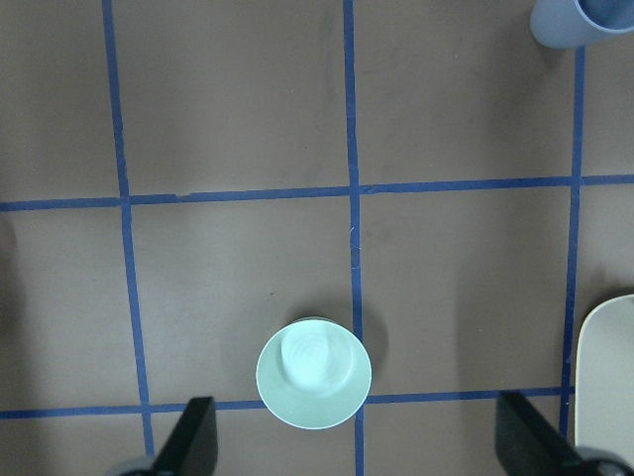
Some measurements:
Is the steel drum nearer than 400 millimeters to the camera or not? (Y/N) I don't see the steel drum anywhere in the frame.
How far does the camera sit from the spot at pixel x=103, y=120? about 481 millimeters
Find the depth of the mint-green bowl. about 522 millimeters
